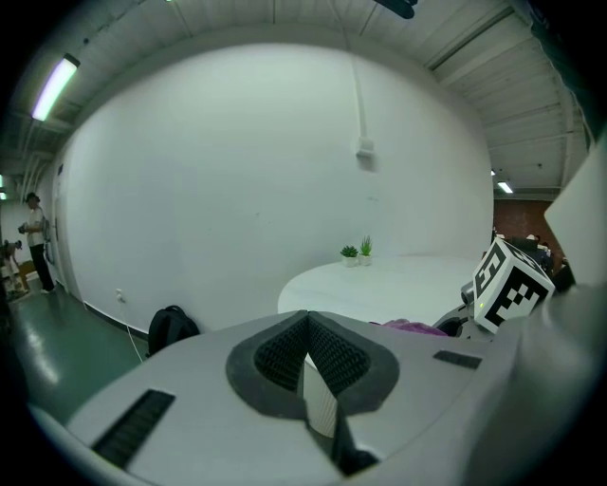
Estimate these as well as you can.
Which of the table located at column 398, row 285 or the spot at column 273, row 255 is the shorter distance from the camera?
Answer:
The table located at column 398, row 285
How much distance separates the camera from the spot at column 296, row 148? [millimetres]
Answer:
618 mm
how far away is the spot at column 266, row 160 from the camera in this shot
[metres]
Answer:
0.611 m
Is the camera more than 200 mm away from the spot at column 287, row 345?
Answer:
Nope
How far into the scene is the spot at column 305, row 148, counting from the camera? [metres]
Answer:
0.623 m
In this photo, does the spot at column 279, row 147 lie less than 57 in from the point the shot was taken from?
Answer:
Yep
